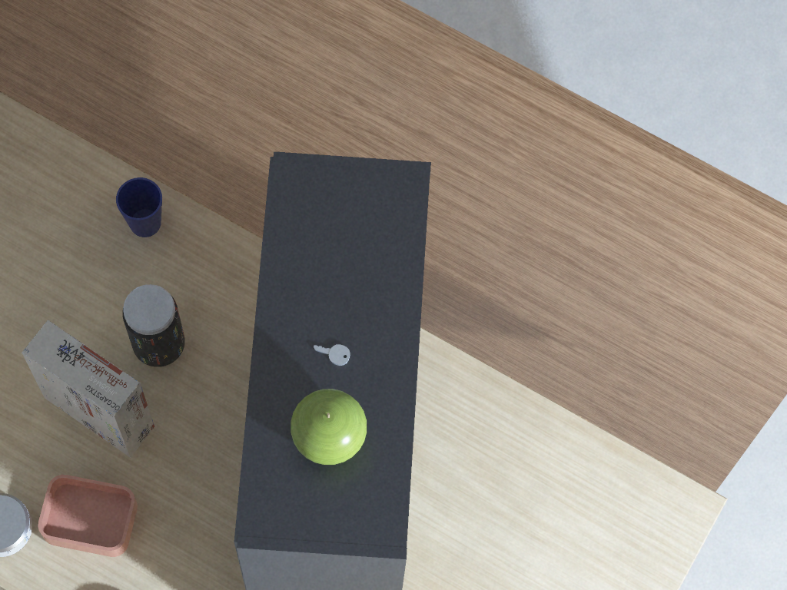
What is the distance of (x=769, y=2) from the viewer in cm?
397.7

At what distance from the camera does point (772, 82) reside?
391.3 centimetres

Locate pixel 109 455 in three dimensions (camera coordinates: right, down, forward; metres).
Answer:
(-0.405, 0.230, 2.733)

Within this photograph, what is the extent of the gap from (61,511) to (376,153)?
0.743 metres

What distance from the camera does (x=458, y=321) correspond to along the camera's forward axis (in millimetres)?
3453

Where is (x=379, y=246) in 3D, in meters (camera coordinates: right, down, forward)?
(-0.016, -0.055, 2.167)

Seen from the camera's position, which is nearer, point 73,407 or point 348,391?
point 348,391

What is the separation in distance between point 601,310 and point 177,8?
81.4 centimetres

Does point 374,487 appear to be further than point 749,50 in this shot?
No

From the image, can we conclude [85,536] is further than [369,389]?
Yes

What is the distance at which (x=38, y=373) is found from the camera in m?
2.624

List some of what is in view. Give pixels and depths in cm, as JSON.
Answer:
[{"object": "jar", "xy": [154, 325], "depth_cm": 264.2}, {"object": "key", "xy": [335, 353], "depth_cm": 211.8}]

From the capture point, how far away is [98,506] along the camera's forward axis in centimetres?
270.4

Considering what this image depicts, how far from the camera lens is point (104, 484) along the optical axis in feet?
8.786

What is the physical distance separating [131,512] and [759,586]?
1.390m

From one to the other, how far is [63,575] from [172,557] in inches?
6.02

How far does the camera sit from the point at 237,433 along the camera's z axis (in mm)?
2748

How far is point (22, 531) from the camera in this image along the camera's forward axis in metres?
2.656
